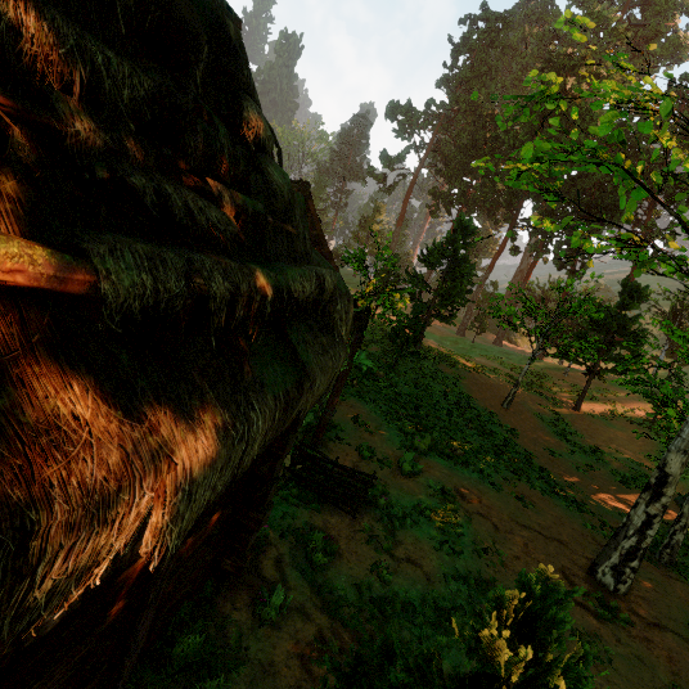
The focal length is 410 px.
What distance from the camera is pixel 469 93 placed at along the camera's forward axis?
159 feet

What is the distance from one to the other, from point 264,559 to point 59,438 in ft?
20.8

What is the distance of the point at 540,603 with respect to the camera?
224cm

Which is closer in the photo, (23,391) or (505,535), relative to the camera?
(23,391)

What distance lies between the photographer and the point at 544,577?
7.25 feet

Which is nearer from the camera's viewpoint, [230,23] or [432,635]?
[230,23]

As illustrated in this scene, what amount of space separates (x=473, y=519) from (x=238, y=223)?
961 cm

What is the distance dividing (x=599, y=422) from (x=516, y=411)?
7273mm

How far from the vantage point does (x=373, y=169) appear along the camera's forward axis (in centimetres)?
5143

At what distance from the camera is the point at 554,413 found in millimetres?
24248

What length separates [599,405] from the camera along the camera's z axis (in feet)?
93.5

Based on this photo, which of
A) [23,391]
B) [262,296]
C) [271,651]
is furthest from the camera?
[271,651]

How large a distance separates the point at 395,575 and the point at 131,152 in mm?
8135

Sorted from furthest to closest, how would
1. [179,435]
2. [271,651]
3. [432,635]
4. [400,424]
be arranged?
[400,424], [432,635], [271,651], [179,435]

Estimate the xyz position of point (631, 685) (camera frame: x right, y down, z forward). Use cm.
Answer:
(496, 585, 727)

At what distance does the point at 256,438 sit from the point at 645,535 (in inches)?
410

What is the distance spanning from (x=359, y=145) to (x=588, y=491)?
62.6 m

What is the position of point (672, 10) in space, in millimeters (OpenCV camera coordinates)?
(39970, -40576, 46951)

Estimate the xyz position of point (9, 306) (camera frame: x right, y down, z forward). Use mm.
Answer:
(-1068, -125, 1337)

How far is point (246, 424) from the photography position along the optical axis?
239cm

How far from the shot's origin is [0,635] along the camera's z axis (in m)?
1.21

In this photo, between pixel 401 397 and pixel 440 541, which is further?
pixel 401 397

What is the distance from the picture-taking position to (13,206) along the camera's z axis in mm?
1477
